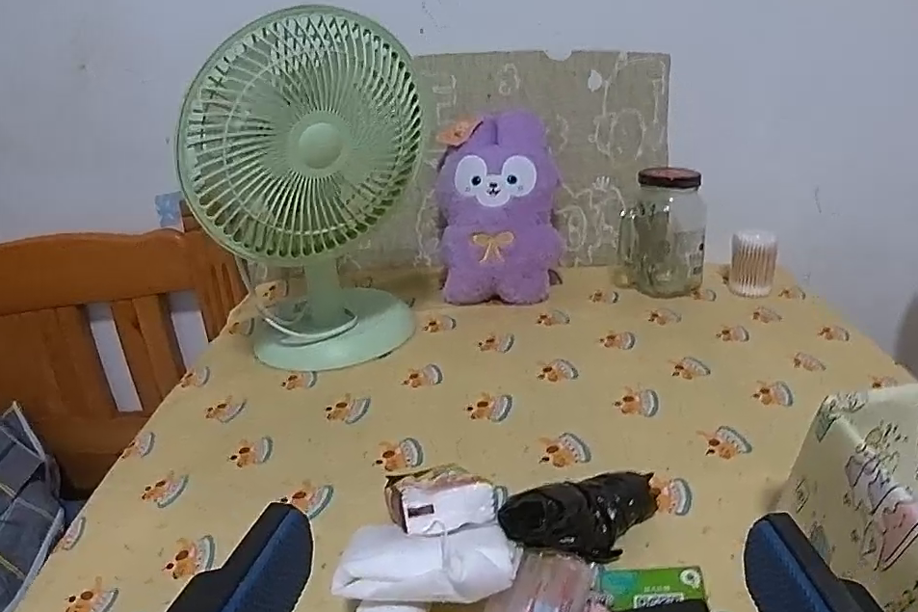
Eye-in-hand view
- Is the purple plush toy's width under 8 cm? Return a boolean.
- False
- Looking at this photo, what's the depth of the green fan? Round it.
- 40 cm
